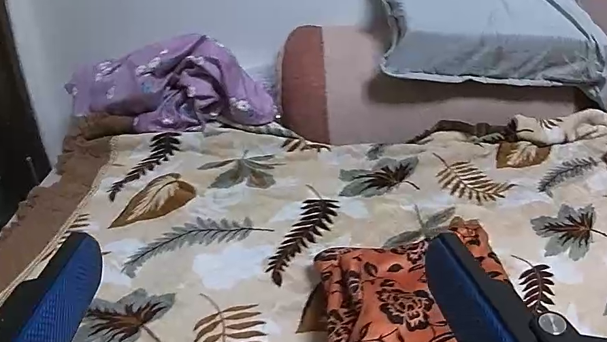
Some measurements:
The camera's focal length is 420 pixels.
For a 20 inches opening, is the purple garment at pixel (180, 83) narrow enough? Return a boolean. True
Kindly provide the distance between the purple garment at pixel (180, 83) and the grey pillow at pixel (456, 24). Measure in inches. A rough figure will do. 24 inches.
